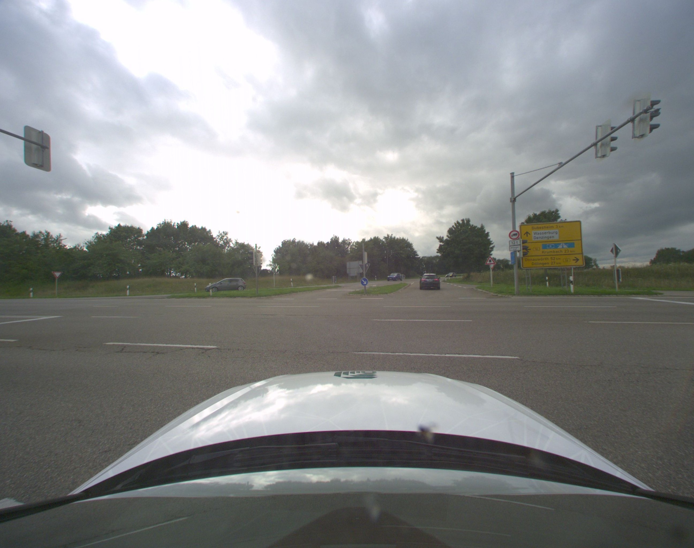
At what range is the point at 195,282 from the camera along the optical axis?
118 feet

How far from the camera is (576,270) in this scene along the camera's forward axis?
29349 mm

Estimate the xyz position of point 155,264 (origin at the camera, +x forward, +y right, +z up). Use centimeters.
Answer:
(4421, -3350, 135)

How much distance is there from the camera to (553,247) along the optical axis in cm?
1617

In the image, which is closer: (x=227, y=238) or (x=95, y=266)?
(x=95, y=266)

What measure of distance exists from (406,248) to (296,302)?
210 ft

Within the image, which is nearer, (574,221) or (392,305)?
(392,305)

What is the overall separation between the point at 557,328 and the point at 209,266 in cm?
4601

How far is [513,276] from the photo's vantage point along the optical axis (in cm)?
3459

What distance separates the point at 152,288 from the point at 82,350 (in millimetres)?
34016

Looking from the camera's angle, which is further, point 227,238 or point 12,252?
point 227,238

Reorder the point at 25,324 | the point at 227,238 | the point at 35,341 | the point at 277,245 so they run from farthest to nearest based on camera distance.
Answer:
1. the point at 277,245
2. the point at 227,238
3. the point at 25,324
4. the point at 35,341

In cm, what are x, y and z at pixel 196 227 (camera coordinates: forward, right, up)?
(5954, -3570, 1014)

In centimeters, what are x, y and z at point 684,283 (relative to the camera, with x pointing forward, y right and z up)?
(2156, 2758, -87)

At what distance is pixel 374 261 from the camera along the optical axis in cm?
6218

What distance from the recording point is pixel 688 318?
744 centimetres

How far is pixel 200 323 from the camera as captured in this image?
28.6 ft

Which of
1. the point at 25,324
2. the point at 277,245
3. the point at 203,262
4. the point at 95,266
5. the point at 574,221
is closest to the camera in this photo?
the point at 25,324

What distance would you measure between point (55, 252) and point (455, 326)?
56329 mm

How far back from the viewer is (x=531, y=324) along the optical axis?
284 inches

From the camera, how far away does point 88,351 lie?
5.56m

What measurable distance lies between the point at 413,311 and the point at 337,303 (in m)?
4.66

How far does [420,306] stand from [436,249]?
39.9 m
